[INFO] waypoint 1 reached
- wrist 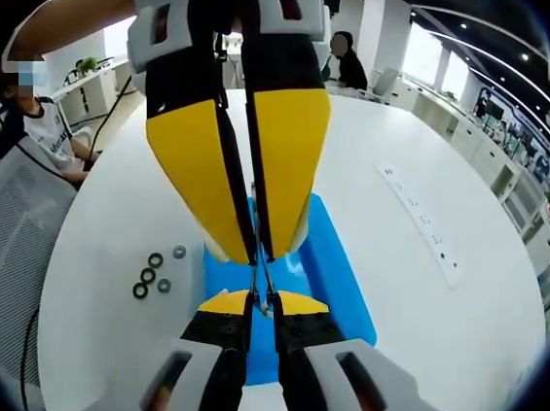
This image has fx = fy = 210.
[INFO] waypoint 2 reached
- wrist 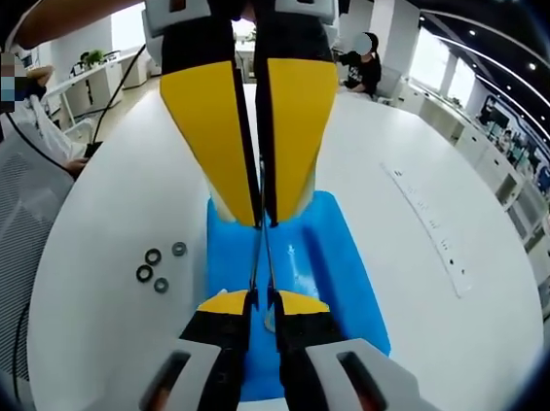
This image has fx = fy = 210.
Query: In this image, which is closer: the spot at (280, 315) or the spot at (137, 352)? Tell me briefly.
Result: The spot at (280, 315), it seems.
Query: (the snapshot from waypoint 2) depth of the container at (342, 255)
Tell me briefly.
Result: The depth is 0.171 meters.
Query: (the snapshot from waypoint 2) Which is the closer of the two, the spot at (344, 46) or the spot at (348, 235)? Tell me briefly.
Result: I'd say the spot at (348, 235).
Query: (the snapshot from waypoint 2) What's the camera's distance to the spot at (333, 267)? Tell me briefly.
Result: About 0.183 meters.
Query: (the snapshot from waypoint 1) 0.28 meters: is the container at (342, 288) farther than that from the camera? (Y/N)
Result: N
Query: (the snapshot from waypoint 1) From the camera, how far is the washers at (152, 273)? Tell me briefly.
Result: It's about 0.185 meters away.
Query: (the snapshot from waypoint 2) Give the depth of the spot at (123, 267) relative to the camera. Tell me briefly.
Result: It's 0.165 meters away.
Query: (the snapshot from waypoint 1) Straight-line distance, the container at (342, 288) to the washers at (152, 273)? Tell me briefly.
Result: They're about 0.191 meters apart.
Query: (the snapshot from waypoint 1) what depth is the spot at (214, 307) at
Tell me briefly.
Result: Roughly 0.083 meters.
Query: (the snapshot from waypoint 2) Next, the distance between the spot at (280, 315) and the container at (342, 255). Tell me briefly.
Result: About 0.108 meters.
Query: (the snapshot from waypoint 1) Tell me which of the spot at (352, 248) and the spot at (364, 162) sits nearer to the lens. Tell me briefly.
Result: That would be the spot at (352, 248).
